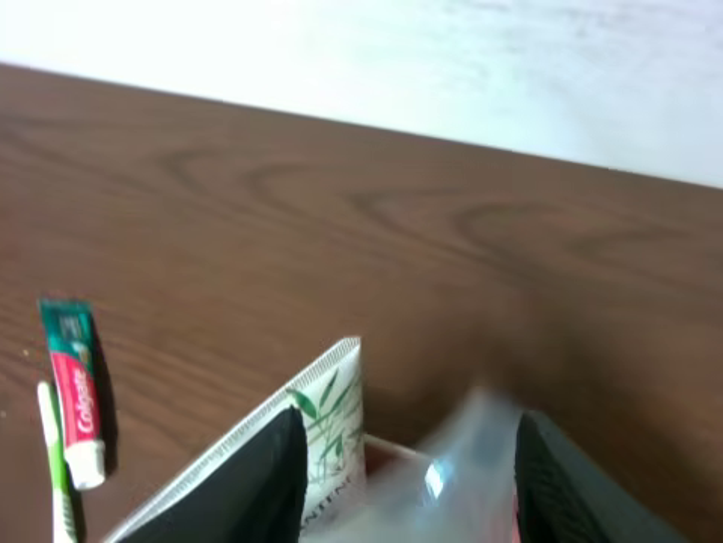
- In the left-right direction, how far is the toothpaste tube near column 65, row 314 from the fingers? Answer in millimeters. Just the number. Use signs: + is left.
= +262
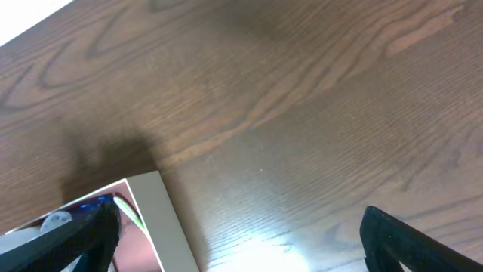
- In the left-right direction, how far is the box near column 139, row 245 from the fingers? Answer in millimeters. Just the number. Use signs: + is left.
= +161
